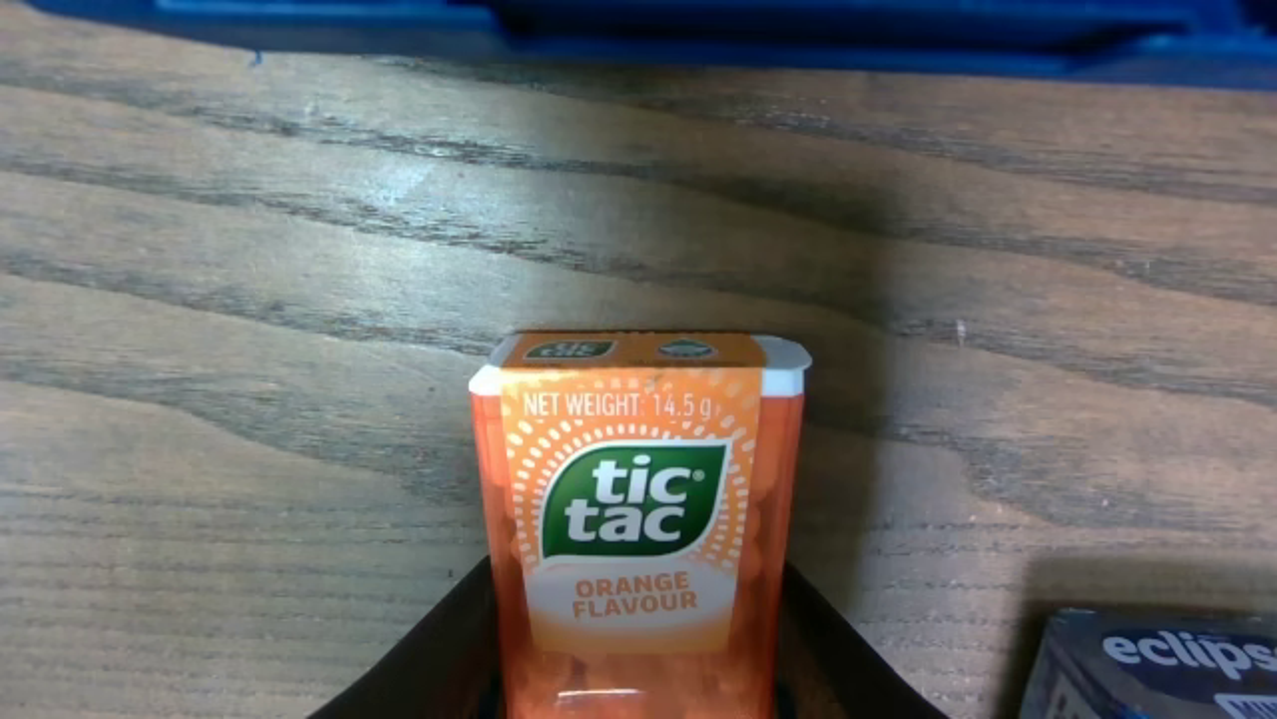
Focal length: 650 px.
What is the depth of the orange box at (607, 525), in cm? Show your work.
Actual size ≈ 3.4 cm
Edge pixels: (487, 525), (787, 525)
Size in pixels = 787 - 487 = 300 px
Depth = focal length · actual size / size in pixels = 650 · 3.4 / 300 = 7.4 cm
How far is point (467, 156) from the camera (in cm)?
8.1
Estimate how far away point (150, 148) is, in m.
0.08
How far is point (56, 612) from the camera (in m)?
0.10
